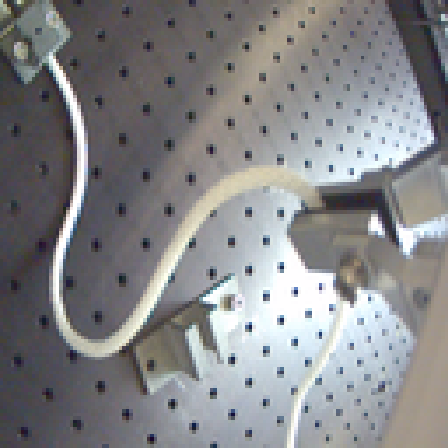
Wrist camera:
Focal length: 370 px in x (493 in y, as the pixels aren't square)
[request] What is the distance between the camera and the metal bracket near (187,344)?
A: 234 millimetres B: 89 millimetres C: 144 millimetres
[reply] A
